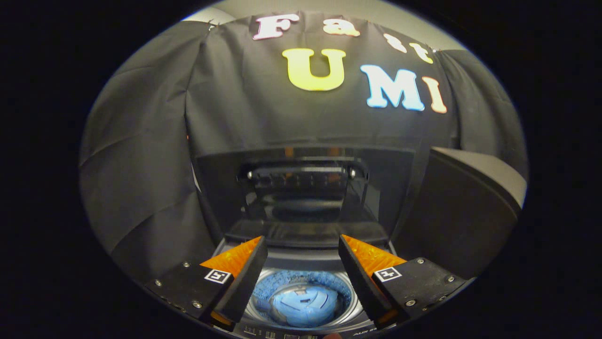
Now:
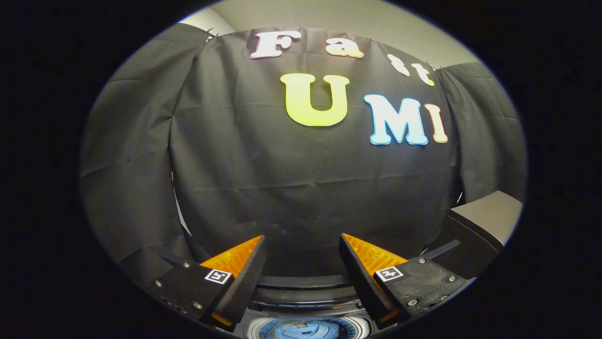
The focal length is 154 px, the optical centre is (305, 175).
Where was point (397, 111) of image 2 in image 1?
[392, 79]
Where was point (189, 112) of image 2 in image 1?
[202, 86]
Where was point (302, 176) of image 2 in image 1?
[304, 133]
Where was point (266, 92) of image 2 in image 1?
[270, 65]
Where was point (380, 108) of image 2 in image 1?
[376, 76]
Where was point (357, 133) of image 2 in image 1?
[354, 97]
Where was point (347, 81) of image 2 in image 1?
[344, 54]
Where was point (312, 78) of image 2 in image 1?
[311, 52]
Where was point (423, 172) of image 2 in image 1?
[421, 137]
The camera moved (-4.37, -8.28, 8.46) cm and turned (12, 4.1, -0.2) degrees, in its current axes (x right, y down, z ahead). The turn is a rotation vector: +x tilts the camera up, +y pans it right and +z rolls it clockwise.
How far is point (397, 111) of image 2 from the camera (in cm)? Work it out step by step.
In image 1: (392, 79)
Lens distortion: too large to triangulate
Depth by eye: about 63.1 cm
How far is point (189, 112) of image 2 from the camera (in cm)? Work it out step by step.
In image 1: (202, 86)
Lens distortion: too large to triangulate
Depth by eye: about 44.6 cm
